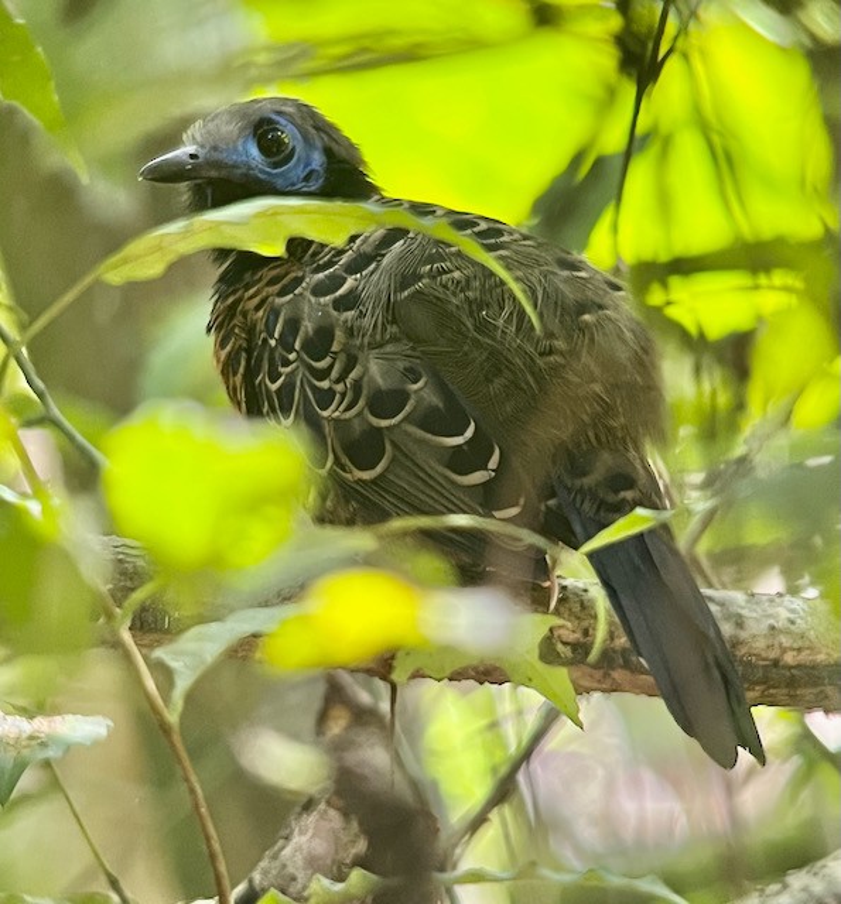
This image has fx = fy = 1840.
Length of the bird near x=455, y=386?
190 millimeters.
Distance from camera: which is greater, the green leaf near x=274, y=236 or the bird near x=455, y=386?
The bird.
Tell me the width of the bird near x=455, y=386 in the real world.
82 millimeters.
